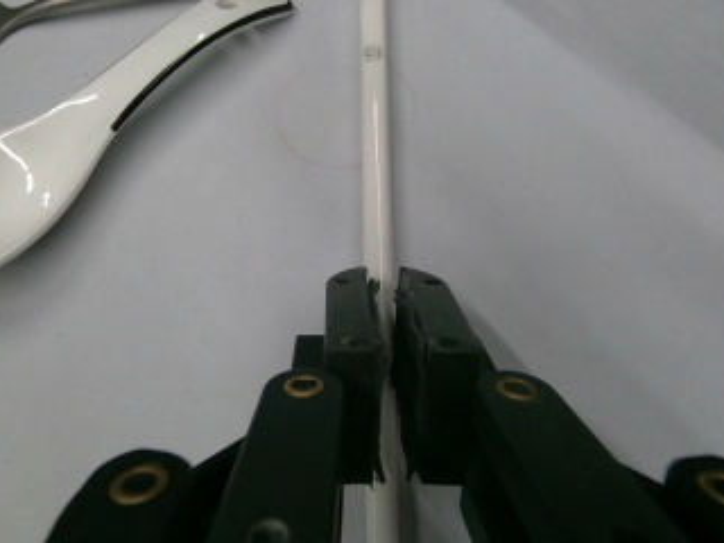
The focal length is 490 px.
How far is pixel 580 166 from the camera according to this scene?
0.13m

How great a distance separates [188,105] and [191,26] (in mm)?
21

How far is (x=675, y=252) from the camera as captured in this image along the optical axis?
0.12 meters

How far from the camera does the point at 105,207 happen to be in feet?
0.42

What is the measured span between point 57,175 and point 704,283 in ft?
0.52

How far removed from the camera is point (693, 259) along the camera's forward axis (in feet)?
0.38

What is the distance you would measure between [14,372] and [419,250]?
0.335ft

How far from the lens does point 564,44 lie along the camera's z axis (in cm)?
14.1

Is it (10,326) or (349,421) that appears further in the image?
(10,326)

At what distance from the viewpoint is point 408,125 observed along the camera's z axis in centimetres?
13.4

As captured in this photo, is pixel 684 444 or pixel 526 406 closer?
pixel 526 406

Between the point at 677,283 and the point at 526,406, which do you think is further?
the point at 677,283

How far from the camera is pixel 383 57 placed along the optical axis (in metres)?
0.14

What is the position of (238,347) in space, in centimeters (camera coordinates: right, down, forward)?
(-2.9, 1.8, 11.3)

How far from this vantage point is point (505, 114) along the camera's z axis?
0.13 m

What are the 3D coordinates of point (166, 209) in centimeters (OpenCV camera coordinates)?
(-5.2, -1.7, 12.8)
